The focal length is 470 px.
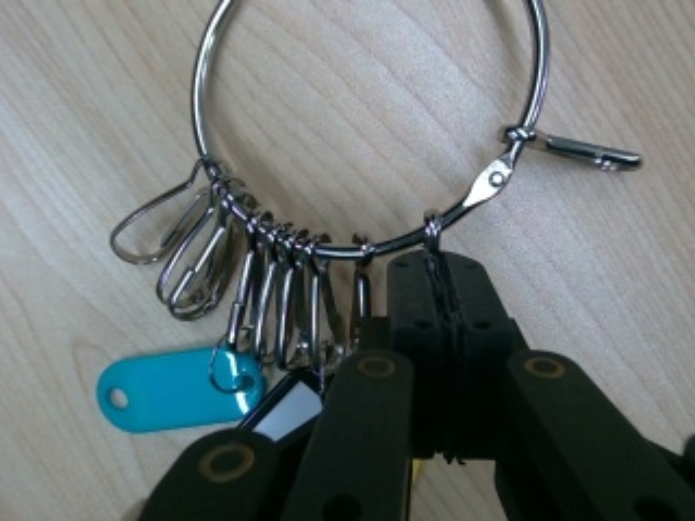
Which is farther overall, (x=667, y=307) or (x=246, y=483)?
(x=667, y=307)

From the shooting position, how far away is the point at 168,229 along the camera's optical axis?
5.16 inches

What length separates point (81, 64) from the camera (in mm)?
129

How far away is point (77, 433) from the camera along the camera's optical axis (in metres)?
0.14

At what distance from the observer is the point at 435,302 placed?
0.09 meters

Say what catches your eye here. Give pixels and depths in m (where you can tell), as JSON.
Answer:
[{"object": "teal tag", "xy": [174, 387], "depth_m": 0.131}, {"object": "key ring", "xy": [370, 131]}]

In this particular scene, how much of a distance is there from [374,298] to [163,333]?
6.1 cm

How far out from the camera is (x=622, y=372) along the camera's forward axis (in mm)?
123

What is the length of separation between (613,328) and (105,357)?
0.14 meters

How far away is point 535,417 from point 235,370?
89 millimetres

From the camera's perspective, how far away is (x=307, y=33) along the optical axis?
123 millimetres

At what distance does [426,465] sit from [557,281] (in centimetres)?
6.3

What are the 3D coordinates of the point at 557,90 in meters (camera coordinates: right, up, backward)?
(0.054, 0.044, -0.117)

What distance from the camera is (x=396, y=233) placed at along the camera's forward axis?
126 mm

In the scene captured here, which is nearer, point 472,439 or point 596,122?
point 472,439

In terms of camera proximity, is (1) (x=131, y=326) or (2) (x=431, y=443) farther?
(1) (x=131, y=326)

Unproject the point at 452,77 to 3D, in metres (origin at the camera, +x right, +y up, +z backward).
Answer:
(0.027, 0.048, -0.120)

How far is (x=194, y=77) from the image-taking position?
0.13 m
